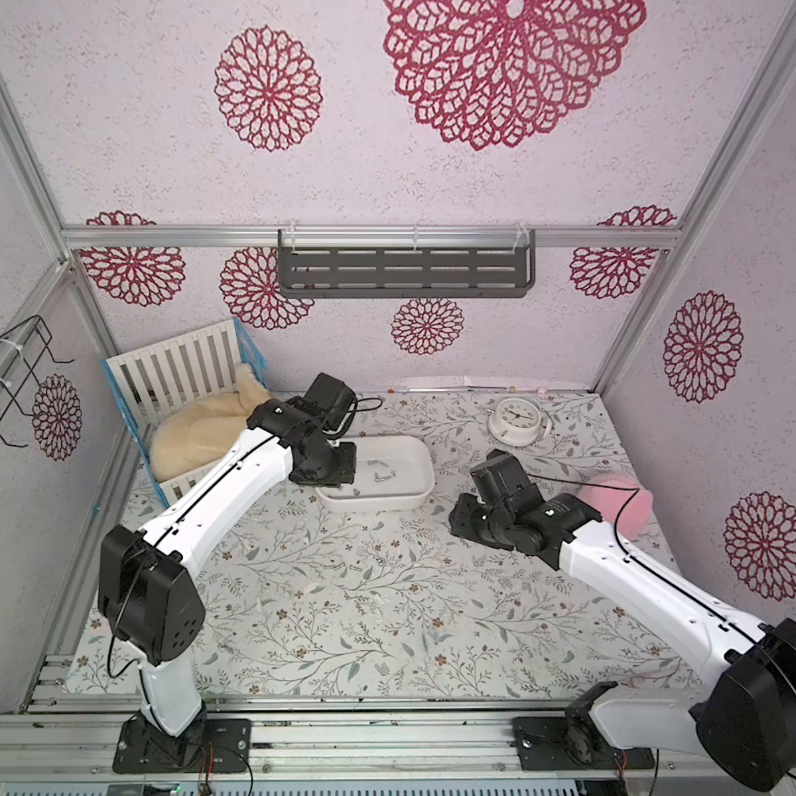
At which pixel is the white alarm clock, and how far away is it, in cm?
(514, 421), 112.8 cm
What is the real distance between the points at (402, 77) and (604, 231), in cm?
48.6
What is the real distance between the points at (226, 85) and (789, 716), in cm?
104.8
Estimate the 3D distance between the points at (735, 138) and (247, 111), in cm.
80.1
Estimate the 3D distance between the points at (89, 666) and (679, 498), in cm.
115.2
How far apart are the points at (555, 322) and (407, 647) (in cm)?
79.3
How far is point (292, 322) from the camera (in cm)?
113.1
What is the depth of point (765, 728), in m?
0.398
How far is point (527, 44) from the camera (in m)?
0.741
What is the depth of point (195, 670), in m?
0.830
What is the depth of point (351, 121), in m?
0.820
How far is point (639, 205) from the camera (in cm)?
93.0
